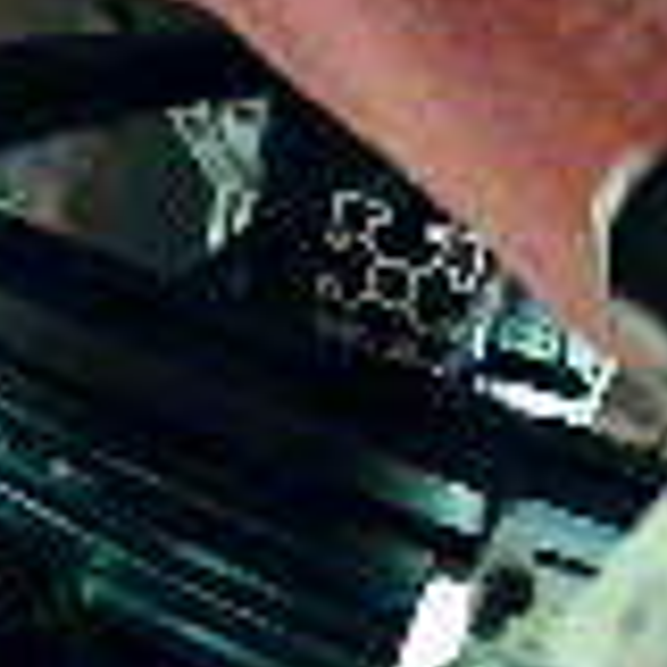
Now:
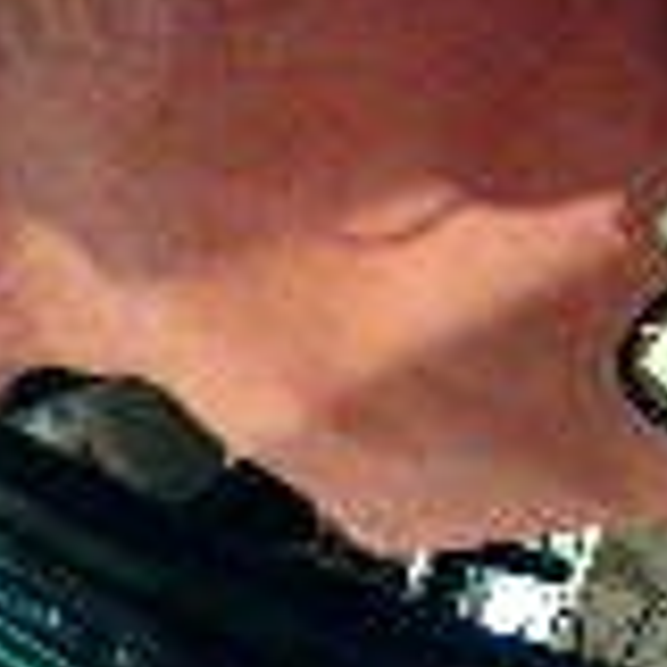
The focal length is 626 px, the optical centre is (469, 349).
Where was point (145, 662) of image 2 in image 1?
[100, 479]
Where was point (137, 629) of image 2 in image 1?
[89, 436]
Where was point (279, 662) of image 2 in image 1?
[270, 467]
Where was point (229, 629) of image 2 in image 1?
[201, 423]
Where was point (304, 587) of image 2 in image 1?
[304, 365]
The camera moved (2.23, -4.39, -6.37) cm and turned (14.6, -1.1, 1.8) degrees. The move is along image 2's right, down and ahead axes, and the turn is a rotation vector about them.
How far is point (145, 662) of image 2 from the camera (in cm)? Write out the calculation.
Match in image 1: (100, 479)
Lens distortion: too large to triangulate
Depth ≈ 24.4 cm
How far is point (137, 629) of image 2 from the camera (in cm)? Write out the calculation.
Match in image 1: (89, 436)
Lens distortion: too large to triangulate
Depth ≈ 23.9 cm
